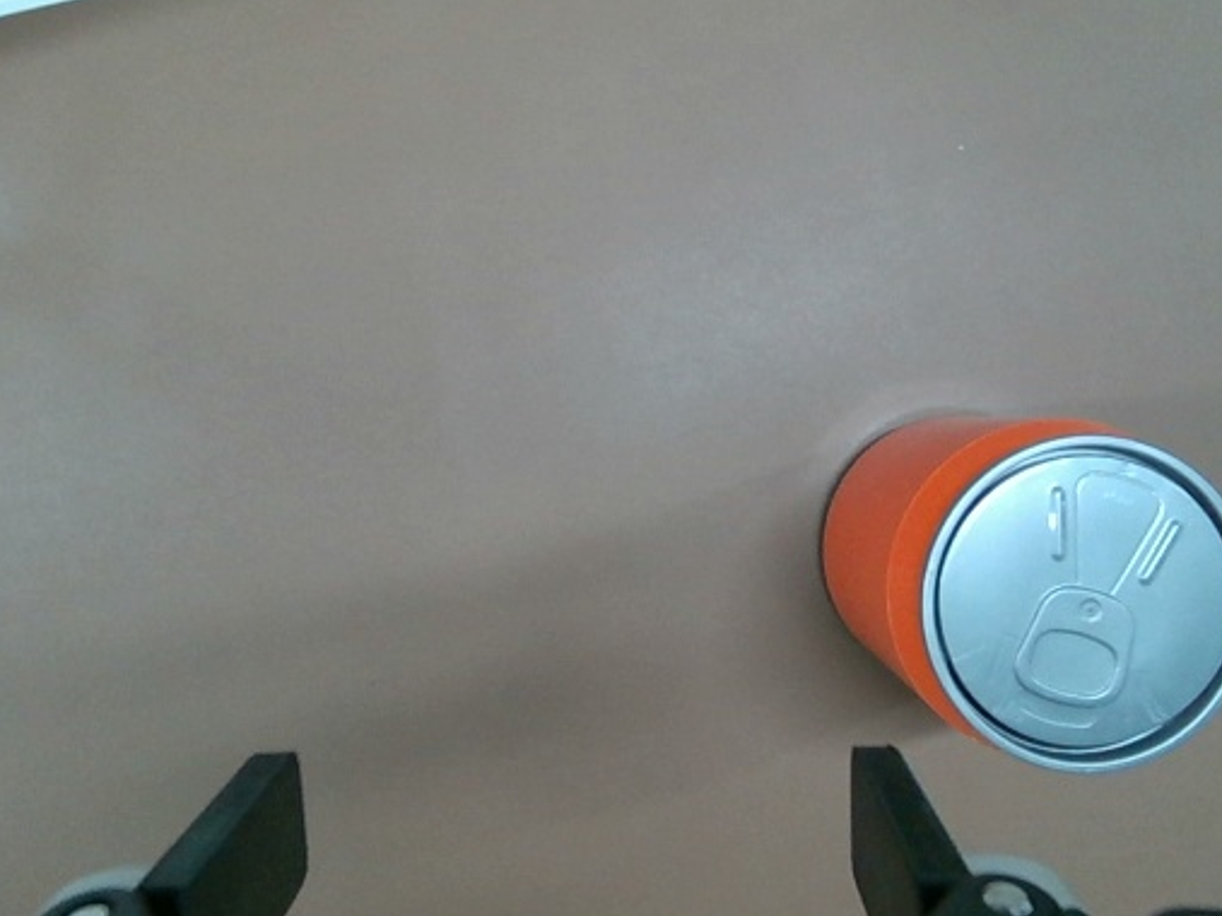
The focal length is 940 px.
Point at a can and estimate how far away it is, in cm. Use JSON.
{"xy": [1049, 574], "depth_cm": 45.5}
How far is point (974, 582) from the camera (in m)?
0.457
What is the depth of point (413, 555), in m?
0.657
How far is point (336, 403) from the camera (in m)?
0.655
